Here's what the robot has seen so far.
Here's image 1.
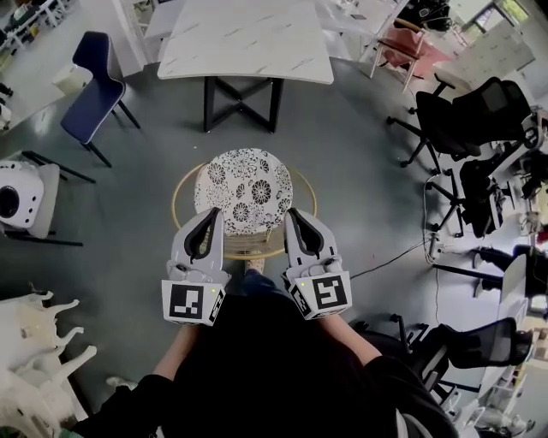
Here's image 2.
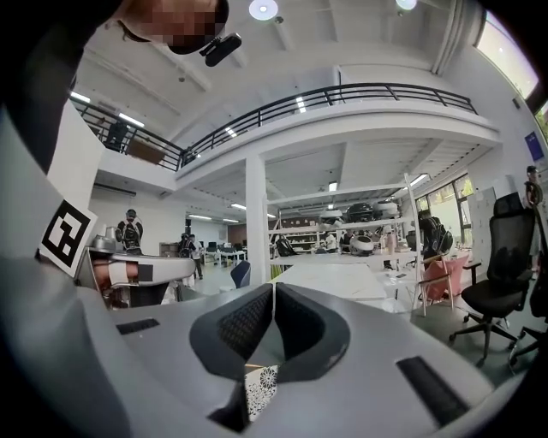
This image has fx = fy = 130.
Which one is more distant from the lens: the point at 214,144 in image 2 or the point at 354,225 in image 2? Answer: The point at 214,144 in image 2 is deeper.
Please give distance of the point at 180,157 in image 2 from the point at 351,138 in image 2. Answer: roughly 402 cm
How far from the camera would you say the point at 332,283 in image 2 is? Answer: The point at 332,283 in image 2 sits about 73 cm away.
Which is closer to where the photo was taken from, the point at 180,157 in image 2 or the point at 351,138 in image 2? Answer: The point at 351,138 in image 2, by the look of it.
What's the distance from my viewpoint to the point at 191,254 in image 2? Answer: Roughly 320 cm.
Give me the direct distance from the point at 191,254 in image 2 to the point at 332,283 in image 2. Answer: Roughly 370 cm in a straight line.
